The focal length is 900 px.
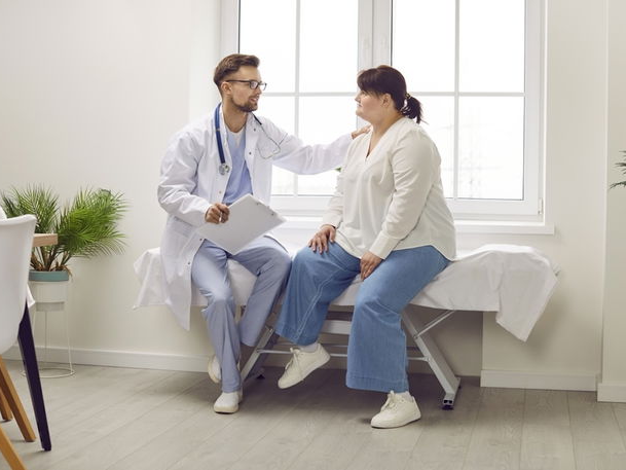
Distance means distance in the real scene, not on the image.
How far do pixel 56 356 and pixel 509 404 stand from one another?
2126 millimetres

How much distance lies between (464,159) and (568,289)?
0.77 meters

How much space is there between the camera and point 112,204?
4068 millimetres

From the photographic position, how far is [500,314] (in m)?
3.37

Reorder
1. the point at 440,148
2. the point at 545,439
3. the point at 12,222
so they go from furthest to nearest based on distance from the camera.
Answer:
the point at 440,148
the point at 545,439
the point at 12,222

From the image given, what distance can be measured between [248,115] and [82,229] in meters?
0.90

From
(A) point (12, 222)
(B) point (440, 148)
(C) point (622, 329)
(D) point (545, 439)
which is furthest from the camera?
(B) point (440, 148)

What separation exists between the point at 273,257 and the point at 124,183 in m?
0.99

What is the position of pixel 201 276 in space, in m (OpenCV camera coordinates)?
(-0.43, 0.16, 3.48)

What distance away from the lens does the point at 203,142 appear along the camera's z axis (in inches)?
141

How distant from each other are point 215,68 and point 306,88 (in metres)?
0.48

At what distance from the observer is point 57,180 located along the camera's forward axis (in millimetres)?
4254

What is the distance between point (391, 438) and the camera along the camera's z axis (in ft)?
9.72

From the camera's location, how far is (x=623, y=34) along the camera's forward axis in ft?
11.3

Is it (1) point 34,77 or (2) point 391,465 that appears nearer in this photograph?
(2) point 391,465

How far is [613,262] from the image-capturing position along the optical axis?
11.3ft

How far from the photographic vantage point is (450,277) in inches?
133

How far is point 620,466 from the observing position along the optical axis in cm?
266

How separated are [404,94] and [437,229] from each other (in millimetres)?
545

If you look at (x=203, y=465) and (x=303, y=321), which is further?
(x=303, y=321)

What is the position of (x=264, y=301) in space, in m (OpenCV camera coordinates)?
(-0.19, 0.26, 3.51)

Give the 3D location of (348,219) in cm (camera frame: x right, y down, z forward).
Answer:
(14, -6, 349)
